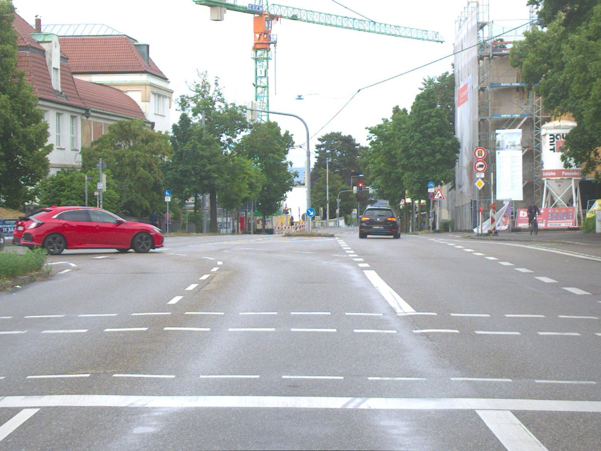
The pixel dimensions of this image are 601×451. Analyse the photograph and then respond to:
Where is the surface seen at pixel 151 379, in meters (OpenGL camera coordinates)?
(-1.23, -1.26, -10.65)

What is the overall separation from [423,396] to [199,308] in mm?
8204

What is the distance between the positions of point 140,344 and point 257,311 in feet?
14.3

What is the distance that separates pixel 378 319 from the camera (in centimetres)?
1614

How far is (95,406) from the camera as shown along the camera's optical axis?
9.25 meters

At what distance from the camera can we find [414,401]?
9649 millimetres

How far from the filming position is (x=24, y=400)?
31.4 feet

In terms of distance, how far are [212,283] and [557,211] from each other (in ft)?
187

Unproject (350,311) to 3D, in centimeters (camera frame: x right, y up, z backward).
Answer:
(67, -114, -1724)

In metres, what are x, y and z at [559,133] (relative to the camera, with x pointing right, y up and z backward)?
(15.60, 5.49, -77.66)

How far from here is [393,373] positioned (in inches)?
438

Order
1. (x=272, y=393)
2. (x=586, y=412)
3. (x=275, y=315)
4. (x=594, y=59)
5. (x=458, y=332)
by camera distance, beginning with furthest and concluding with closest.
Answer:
(x=594, y=59) > (x=275, y=315) > (x=458, y=332) > (x=272, y=393) > (x=586, y=412)

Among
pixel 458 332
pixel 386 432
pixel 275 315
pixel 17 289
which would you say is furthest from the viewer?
pixel 17 289

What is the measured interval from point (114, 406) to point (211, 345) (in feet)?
12.9

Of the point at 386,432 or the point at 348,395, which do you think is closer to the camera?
the point at 386,432

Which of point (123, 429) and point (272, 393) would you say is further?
point (272, 393)

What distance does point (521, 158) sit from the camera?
3105 inches

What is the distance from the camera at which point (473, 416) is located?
8.90 metres

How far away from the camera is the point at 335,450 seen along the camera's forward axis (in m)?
7.73

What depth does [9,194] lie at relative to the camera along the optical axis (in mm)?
70278

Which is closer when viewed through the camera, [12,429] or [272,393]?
[12,429]

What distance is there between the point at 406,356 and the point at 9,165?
56149 millimetres

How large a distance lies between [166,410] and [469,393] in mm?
2459
